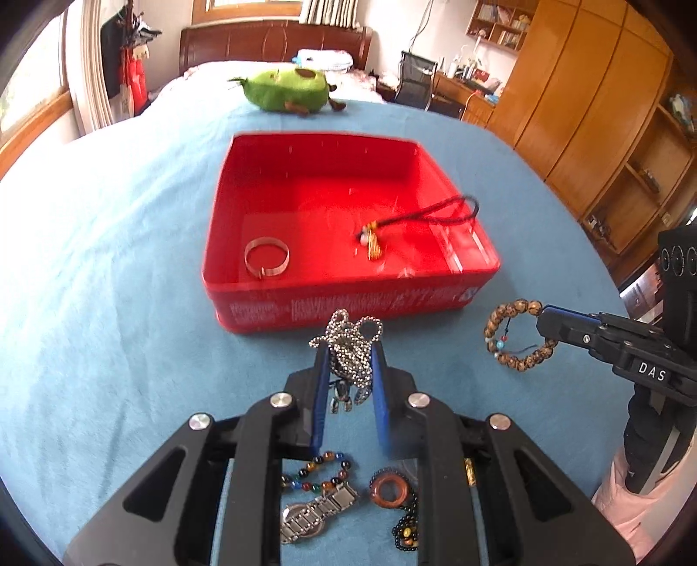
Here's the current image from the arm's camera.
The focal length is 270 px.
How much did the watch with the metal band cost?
I can't tell its price from the photo.

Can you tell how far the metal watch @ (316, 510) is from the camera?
14.0 centimeters

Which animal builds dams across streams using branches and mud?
The beaver

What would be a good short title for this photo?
Grippers sorting jewelry into a red box

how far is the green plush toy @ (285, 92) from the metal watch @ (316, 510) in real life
62.0 centimeters

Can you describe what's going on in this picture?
Two black grippers are working over a blue cloth-covered surface in a bedroom, and the nearer one is by a tangle of silvery beaded chain. A red open box holds a bangle and a cord with a gold-colored charm, while the other gripper has a brown bead bracelet at its tip. More jewelry lies near the bottom, and a bed, a desk and wooden cabinets are in the background.

